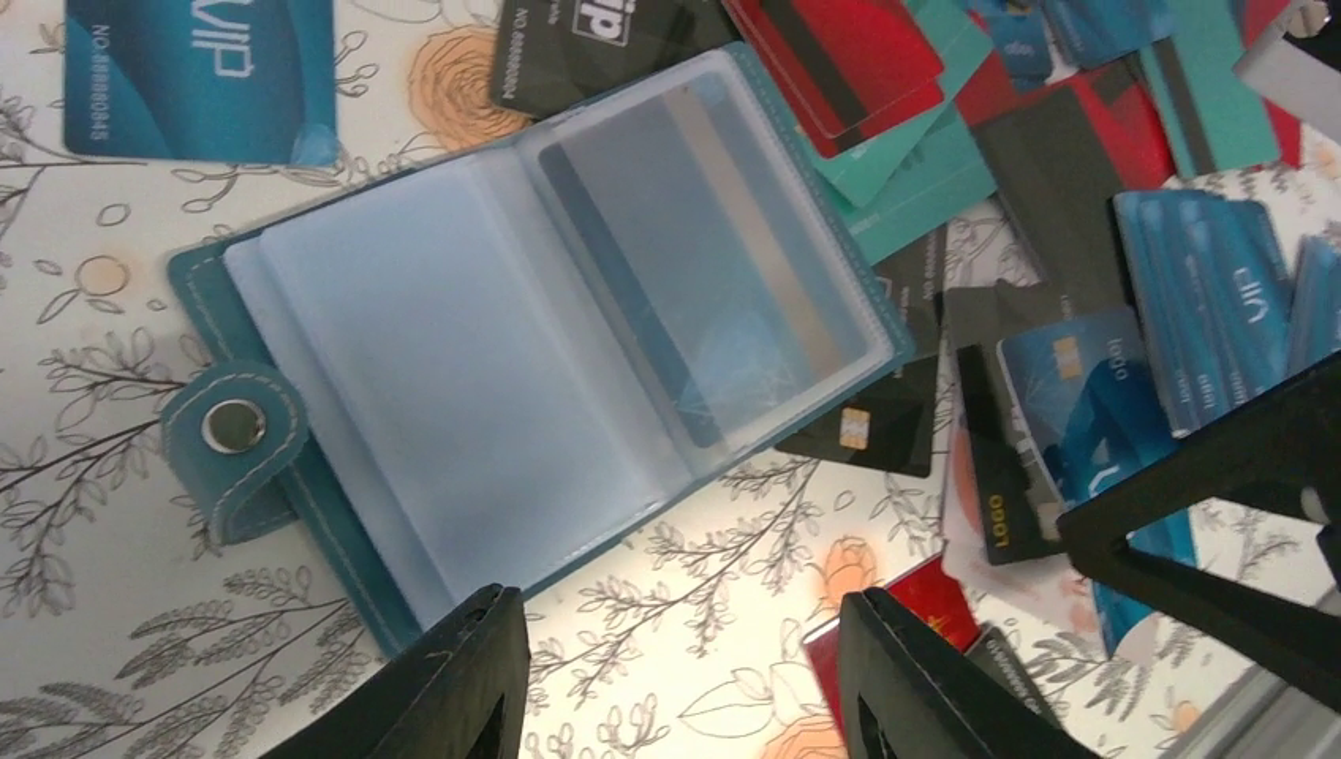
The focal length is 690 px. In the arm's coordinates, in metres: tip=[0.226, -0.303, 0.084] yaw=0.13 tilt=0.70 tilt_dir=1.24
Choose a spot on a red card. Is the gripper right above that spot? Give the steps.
Red card: pixel (924, 589)
Where the gripper would land: (583, 574)
Error right in the picture ≈ 0.100 m
Error up in the picture ≈ -0.009 m
Picture right, in the arm's axes = (cos(yaw), sin(yaw)) = (cos(0.13), sin(0.13)) = (0.992, 0.130)
Picture up, in the arm's axes = (-sin(yaw), cos(yaw)) = (-0.130, 0.992)
Move = error right × picture right + error up × picture up = 0.100 × (0.992, 0.130) + (-0.009) × (-0.130, 0.992) = (0.100, 0.004) m
Target = tip + move = (0.226, -0.303) + (0.100, 0.004) = (0.326, -0.299) m
Length of the move = √(0.100² + 0.004²) = 0.100 m
Lined up (within 0.02 m)? 0.100 ≥ 0.02, so no
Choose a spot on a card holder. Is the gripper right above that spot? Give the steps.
Card holder: pixel (565, 317)
Where the gripper would land: (583, 574)
Error right in the picture ≈ -0.006 m
Error up in the picture ≈ 0.060 m
Picture right, in the arm's axes = (cos(yaw), sin(yaw)) = (cos(0.13), sin(0.13)) = (0.992, 0.130)
Picture up, in the arm's axes = (-sin(yaw), cos(yaw)) = (-0.130, 0.992)
Move = error right × picture right + error up × picture up = -0.006 × (0.992, 0.130) + 0.060 × (-0.130, 0.992) = (-0.014, 0.059) m
Target = tip + move = (0.226, -0.303) + (-0.014, 0.059) = (0.212, -0.244) m
Length of the move = √((-0.014)² + 0.059²) = 0.061 m
Lined up (within 0.02 m)? 0.061 ≥ 0.02, so no
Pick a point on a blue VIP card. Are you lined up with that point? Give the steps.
Blue VIP card: pixel (198, 75)
Where the gripper would land: (583, 574)
Error right in the picture ≈ -0.091 m
Error up in the picture ≈ 0.115 m
Picture right, in the arm's axes = (cos(yaw), sin(yaw)) = (cos(0.13), sin(0.13)) = (0.992, 0.130)
Picture up, in the arm's axes = (-sin(yaw), cos(yaw)) = (-0.130, 0.992)
Move = error right × picture right + error up × picture up = -0.091 × (0.992, 0.130) + 0.115 × (-0.130, 0.992) = (-0.105, 0.102) m
Target = tip + move = (0.226, -0.303) + (-0.105, 0.102) = (0.121, -0.201) m
Length of the move = √((-0.105)² + 0.102²) = 0.146 m
Lined up (within 0.02 m)? 0.146 ≥ 0.02, so no
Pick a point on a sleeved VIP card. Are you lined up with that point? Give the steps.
Sleeved VIP card: pixel (579, 46)
Where the gripper would land: (583, 574)
Error right in the picture ≈ -0.003 m
Error up in the picture ≈ 0.140 m
Picture right, in the arm's axes = (cos(yaw), sin(yaw)) = (cos(0.13), sin(0.13)) = (0.992, 0.130)
Picture up, in the arm's axes = (-sin(yaw), cos(yaw)) = (-0.130, 0.992)
Move = error right × picture right + error up × picture up = -0.003 × (0.992, 0.130) + 0.140 × (-0.130, 0.992) = (-0.021, 0.138) m
Target = tip + move = (0.226, -0.303) + (-0.021, 0.138) = (0.205, -0.165) m
Length of the move = √((-0.021)² + 0.138²) = 0.140 m
Lined up (within 0.02 m)? 0.140 ≥ 0.02, so no
